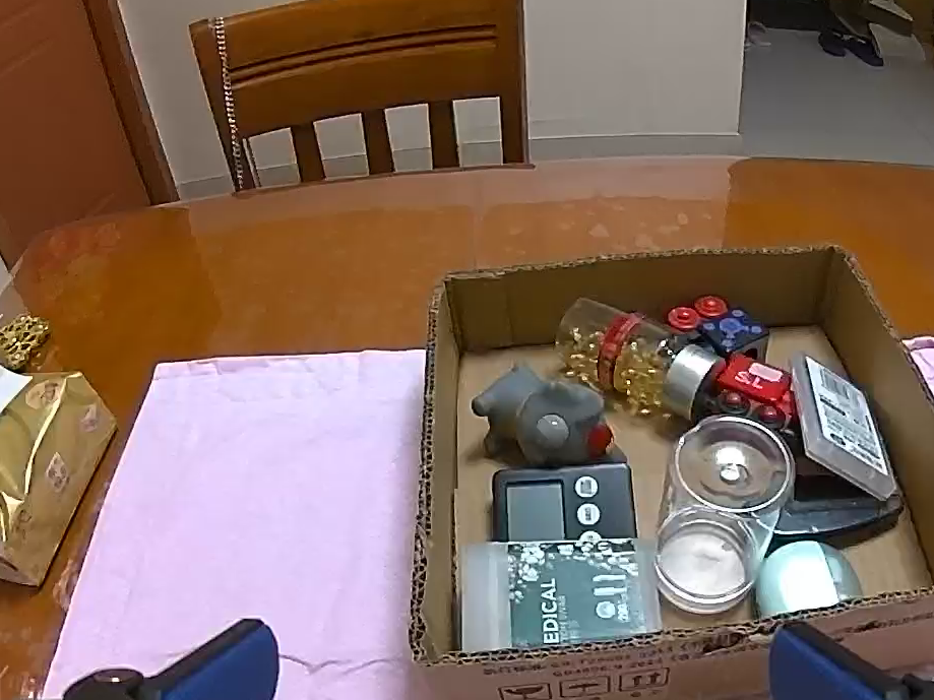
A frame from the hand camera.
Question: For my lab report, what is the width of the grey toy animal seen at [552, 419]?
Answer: 4.3 cm.

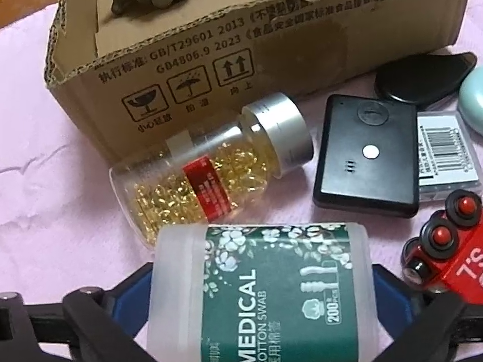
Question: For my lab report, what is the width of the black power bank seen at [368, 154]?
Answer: 4.9 cm.

